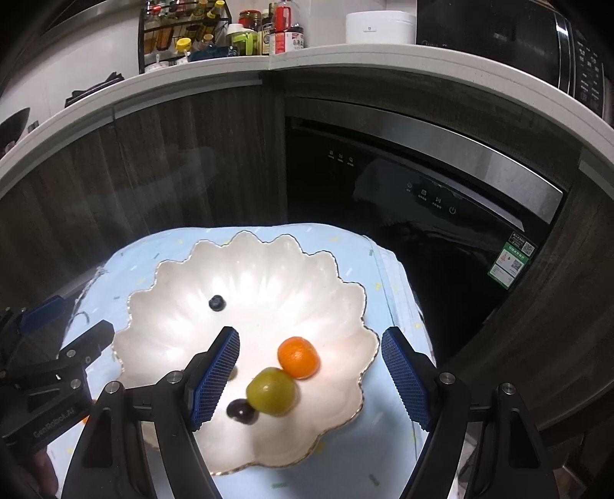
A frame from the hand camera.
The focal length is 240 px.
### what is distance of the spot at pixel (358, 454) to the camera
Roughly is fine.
It's 7 in away.

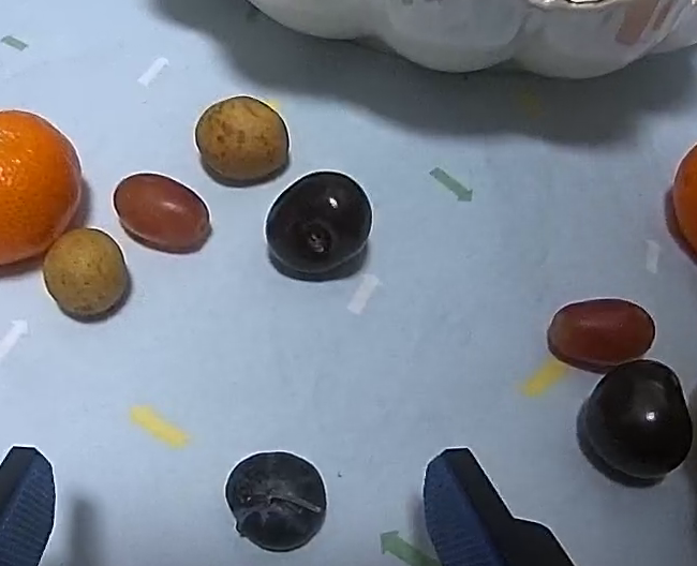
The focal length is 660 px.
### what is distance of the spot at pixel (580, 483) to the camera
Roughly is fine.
It's 6 in away.

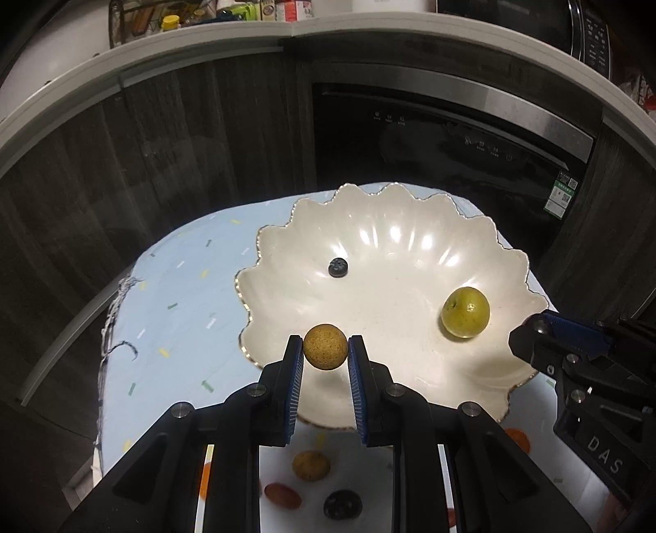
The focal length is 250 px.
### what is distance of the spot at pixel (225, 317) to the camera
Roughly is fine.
It's 10 in away.

